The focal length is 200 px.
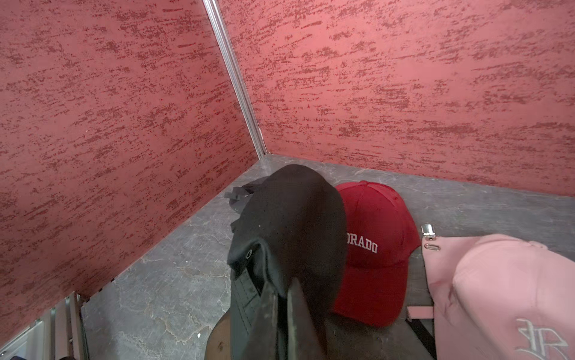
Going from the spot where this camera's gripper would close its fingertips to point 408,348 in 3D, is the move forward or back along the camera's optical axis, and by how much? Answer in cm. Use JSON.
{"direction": "forward", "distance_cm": 18.4}

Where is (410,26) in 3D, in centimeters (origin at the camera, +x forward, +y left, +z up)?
(39.5, -24.8, 27.3)

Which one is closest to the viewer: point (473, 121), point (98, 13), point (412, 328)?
point (412, 328)

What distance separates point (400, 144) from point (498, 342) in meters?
0.402

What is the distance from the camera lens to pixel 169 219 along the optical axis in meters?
0.702

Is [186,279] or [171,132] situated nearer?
[186,279]

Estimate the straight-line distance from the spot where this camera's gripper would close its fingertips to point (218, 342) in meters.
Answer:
0.231

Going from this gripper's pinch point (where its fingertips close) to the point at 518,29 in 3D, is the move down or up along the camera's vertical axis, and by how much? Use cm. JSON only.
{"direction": "up", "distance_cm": 26.5}

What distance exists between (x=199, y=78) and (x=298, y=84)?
0.346 metres

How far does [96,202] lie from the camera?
54.8 cm

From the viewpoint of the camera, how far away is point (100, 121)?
52.6cm

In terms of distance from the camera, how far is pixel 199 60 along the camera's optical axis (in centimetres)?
68.5

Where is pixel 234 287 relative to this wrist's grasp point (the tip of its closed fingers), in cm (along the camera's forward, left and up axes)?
(3.1, 3.1, -1.4)

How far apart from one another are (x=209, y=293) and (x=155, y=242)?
0.370 m

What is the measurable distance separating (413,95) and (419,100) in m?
0.016

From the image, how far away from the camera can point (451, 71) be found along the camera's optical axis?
392mm

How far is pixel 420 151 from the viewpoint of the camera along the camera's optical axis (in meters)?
0.509

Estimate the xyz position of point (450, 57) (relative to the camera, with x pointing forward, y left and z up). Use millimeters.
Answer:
(383, -317, 210)

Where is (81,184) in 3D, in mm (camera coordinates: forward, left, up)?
(520, 523, -20)

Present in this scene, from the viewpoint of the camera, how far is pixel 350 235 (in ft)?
1.146

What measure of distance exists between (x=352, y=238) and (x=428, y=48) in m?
0.374

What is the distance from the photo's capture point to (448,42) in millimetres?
373

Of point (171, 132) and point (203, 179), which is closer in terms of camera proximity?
point (171, 132)

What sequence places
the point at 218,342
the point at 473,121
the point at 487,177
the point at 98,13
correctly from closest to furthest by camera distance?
the point at 218,342 → the point at 473,121 → the point at 487,177 → the point at 98,13

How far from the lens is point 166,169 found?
2.184 feet

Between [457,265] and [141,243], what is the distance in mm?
794

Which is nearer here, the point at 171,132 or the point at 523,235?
the point at 523,235
